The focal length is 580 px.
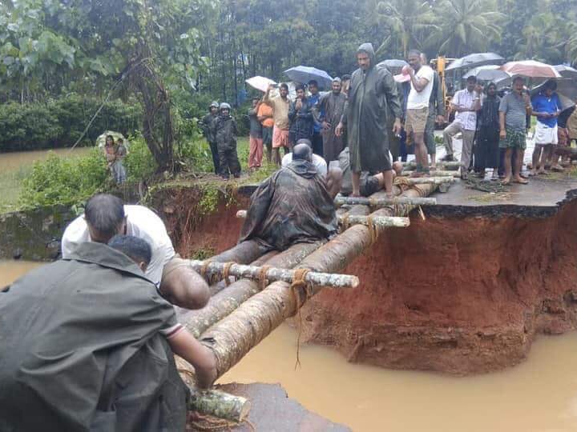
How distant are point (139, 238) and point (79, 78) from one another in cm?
775

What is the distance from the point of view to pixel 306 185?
5002mm

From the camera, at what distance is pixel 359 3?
2741 centimetres

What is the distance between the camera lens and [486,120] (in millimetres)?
7302

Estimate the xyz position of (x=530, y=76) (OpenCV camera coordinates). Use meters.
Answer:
(3.37, -1.95, 7.94)

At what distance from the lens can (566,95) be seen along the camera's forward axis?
8.69 meters

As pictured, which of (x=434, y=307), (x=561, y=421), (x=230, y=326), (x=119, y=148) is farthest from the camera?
(x=119, y=148)

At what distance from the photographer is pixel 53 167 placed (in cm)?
1093

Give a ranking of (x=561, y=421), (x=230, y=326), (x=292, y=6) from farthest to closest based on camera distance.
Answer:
(x=292, y=6)
(x=561, y=421)
(x=230, y=326)

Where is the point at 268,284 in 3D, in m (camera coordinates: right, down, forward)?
(-0.13, 0.44, 3.73)

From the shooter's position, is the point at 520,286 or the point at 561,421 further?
the point at 520,286

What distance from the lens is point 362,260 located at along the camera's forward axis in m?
7.07

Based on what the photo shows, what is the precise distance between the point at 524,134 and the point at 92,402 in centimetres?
632

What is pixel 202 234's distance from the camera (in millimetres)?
9359

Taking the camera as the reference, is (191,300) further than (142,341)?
Yes

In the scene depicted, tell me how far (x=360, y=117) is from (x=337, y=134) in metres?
0.93

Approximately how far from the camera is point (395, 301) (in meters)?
6.88

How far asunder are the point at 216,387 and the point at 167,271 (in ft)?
2.17

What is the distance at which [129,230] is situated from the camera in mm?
2976

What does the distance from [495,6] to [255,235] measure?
30.2 m

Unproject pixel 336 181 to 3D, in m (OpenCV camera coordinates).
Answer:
(0.48, -0.34, 5.73)

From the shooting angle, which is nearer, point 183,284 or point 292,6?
point 183,284

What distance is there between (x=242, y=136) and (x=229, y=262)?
21.4 meters
